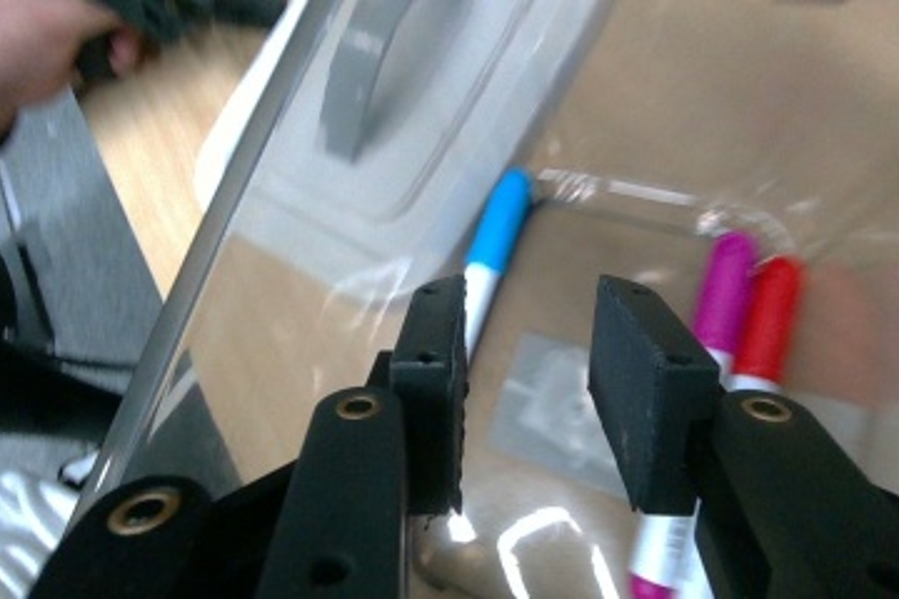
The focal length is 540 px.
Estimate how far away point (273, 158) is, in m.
0.295
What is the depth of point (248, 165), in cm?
13.8
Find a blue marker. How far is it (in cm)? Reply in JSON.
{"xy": [493, 238], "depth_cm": 23.3}
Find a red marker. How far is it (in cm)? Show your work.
Pixel: (770, 323)
Edges: (748, 319), (792, 329)
Size in the image = √((792 − 748)² + (329 − 319)²) = 45 px
Actual size ≈ 1.5 cm
Depth = focal length × actual size ÷ size in the image = 540 × 1.5 ÷ 45 = 18.0 cm
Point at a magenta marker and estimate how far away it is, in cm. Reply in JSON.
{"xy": [725, 293], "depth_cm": 19.6}
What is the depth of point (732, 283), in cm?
19.7
